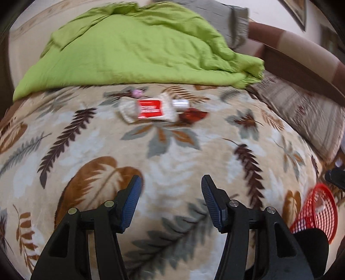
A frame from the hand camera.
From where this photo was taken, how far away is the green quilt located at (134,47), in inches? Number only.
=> 16.4
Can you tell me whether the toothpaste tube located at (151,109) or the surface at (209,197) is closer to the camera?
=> surface at (209,197)
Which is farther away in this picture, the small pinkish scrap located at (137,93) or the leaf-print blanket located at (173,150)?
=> small pinkish scrap
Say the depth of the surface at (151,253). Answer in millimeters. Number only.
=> 115
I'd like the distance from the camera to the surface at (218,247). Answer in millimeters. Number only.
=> 128
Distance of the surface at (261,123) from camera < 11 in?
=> No
